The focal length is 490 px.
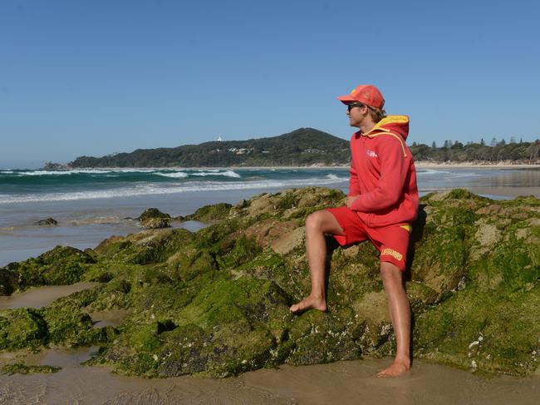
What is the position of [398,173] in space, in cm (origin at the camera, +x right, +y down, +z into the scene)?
(118, -27, 446)

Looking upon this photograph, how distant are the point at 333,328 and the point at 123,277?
3.69 meters

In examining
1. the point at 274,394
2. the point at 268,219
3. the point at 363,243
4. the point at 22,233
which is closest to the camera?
the point at 274,394

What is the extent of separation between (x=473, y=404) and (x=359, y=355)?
1.11 meters

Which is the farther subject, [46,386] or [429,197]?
[429,197]

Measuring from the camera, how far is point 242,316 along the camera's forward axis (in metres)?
4.60

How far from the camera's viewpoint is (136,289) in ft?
21.5

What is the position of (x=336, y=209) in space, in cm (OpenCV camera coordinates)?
(67, 7, 494)

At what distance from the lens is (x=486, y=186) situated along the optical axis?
3256cm

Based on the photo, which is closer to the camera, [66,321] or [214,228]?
[66,321]

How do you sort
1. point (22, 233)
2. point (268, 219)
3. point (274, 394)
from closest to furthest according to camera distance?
point (274, 394)
point (268, 219)
point (22, 233)

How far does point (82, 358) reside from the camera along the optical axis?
4.79m

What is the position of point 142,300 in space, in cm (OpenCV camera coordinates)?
(-153, 117, 583)

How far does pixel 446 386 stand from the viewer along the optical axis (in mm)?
3916

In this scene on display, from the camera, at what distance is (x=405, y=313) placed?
4.32 metres

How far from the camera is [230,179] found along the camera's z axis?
64000 millimetres

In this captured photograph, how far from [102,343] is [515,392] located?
3.88m

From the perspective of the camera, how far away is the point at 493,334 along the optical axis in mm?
4242

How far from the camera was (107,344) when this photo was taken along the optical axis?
5.02 meters

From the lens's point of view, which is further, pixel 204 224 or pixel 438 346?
pixel 204 224

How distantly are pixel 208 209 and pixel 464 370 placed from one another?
14.7 meters

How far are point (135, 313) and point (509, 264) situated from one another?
4062mm

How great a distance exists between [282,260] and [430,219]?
1.67 meters
